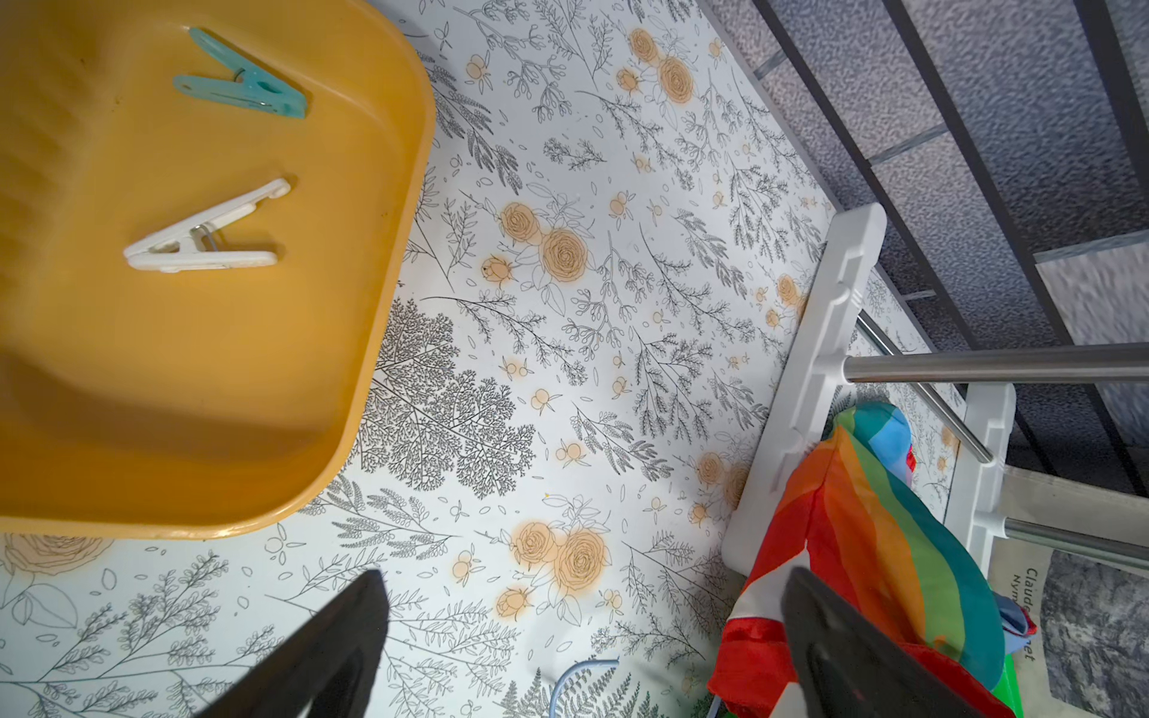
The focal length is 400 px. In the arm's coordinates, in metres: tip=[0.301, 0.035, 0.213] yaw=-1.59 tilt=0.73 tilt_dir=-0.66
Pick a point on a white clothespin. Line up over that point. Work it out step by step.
White clothespin: at (173, 250)
Where the gripper would land: (443, 464)
Error right in the image ≈ -0.137 m
Error up in the image ≈ 0.112 m
Image right, in the arm's axes = (cos(yaw), sin(yaw)) = (cos(-1.59), sin(-1.59)) = (-0.019, -1.000)
Image up, in the arm's axes = (-sin(yaw), cos(yaw)) = (1.000, -0.019)
Move = error right · image right + error up · image up = -0.137 · (-0.019, -1.000) + 0.112 · (1.000, -0.019) = (0.115, 0.135) m
Target = tip + move = (0.301, 0.035) + (0.115, 0.135) = (0.416, 0.170) m
Length of the move = √(0.115² + 0.135²) = 0.177 m
Lined up to begin with (within 0.02 m)? 0.177 ≥ 0.02, so no
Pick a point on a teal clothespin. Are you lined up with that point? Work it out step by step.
Teal clothespin: at (257, 91)
Where the gripper would land: (443, 464)
Error right in the image ≈ -0.107 m
Error up in the image ≈ 0.199 m
Image right, in the arm's axes = (cos(yaw), sin(yaw)) = (cos(-1.59), sin(-1.59)) = (-0.019, -1.000)
Image up, in the arm's axes = (-sin(yaw), cos(yaw)) = (1.000, -0.019)
Move = error right · image right + error up · image up = -0.107 · (-0.019, -1.000) + 0.199 · (1.000, -0.019) = (0.201, 0.103) m
Target = tip + move = (0.301, 0.035) + (0.201, 0.103) = (0.502, 0.138) m
Length of the move = √(0.201² + 0.103²) = 0.226 m
Lined up (within 0.02 m)? 0.226 ≥ 0.02, so no
